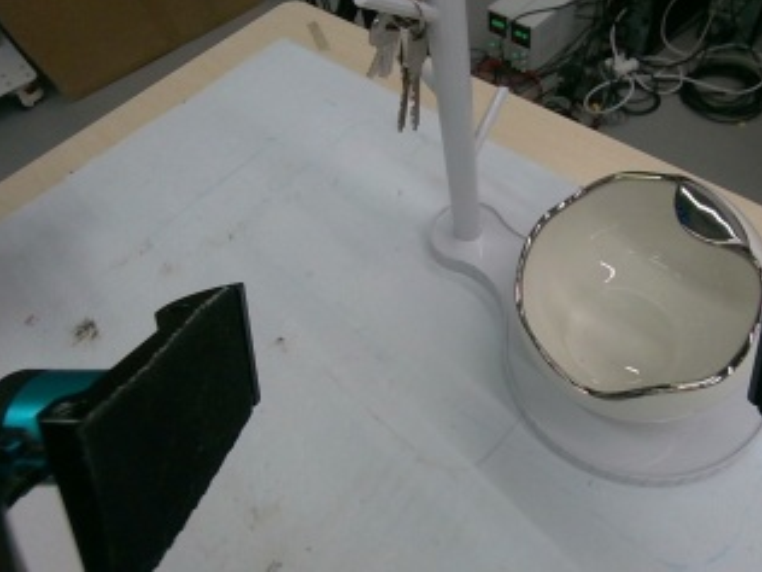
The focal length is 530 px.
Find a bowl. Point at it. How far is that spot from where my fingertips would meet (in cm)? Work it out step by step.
Where the fingertips would meet: pixel (487, 312), depth ≈ 11.2 cm
Bowl: pixel (642, 286), depth ≈ 33.5 cm
Forward = object depth - fingertip depth = 33.5 - 11.2 = 22.3 cm
Right of the fingertips ≈ 11.7 cm
Down from the fingertips ≈ -0.4 cm
Total distance = √(forward² + right² + down²) = √(22.3² + 11.7² + (-0.4)²) = 25.2 cm
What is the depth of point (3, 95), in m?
1.57
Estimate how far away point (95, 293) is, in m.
0.41
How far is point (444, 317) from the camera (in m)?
0.37
